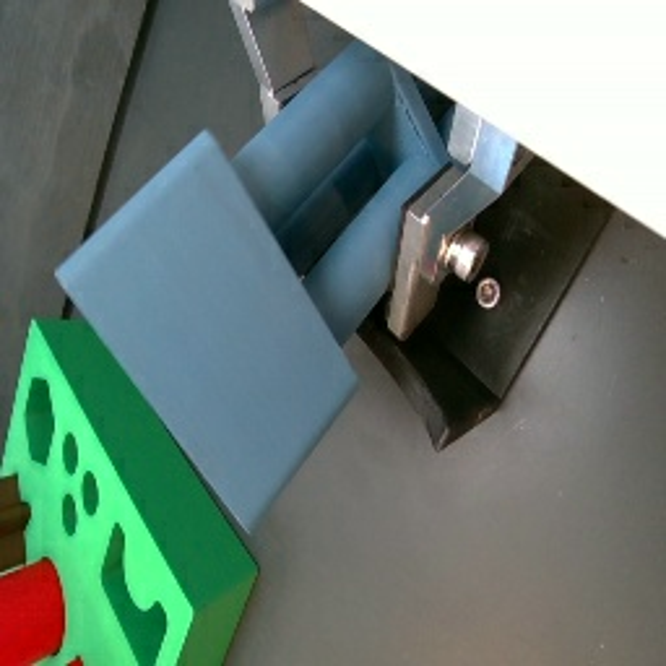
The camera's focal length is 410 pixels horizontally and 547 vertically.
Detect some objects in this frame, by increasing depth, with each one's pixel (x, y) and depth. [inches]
1. green block with holes: [152, 571], 8.9 in
2. red cylinder: [32, 599], 10.7 in

